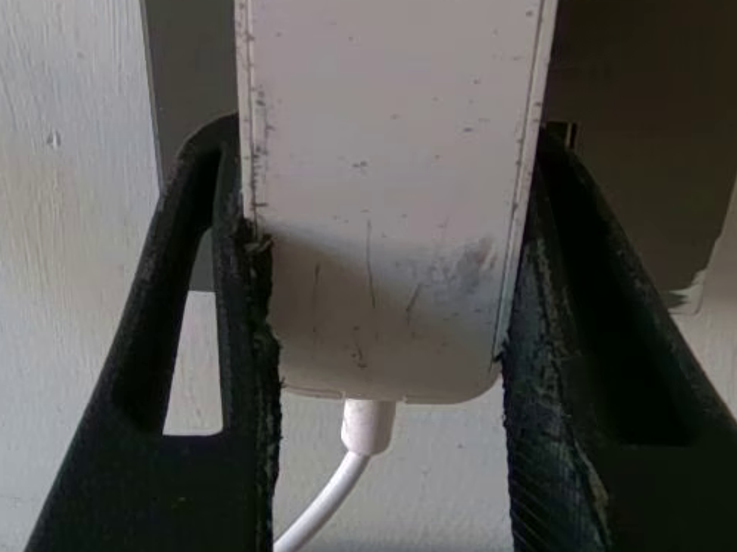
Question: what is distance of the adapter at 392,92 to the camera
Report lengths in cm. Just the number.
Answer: 10

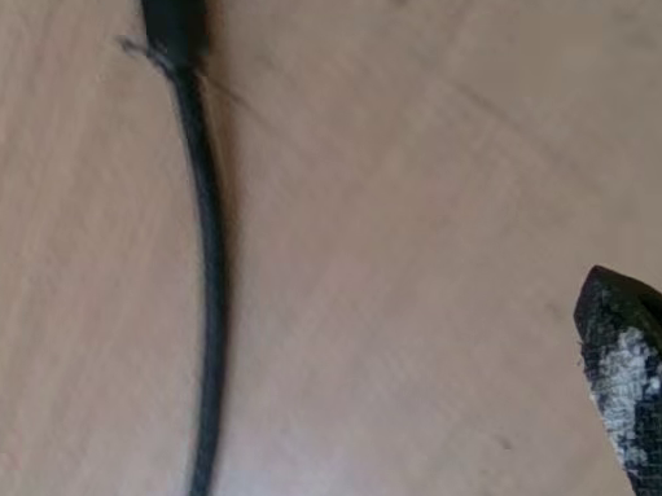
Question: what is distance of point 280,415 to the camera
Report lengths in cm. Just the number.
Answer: 19

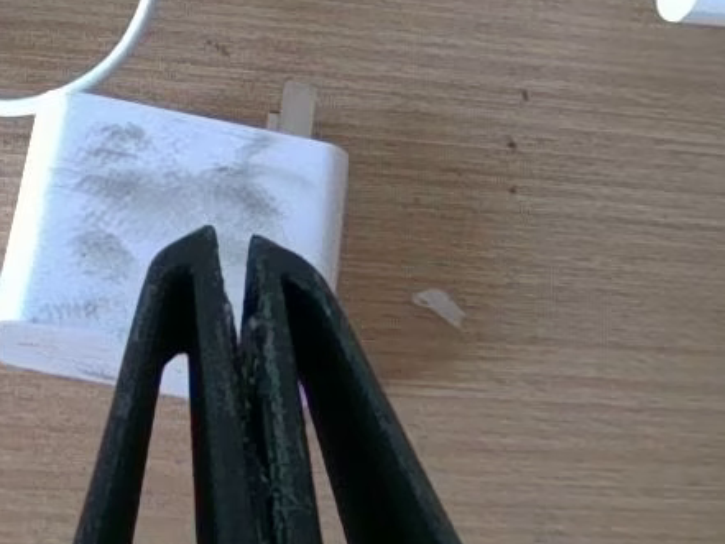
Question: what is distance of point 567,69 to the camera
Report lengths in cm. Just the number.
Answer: 26

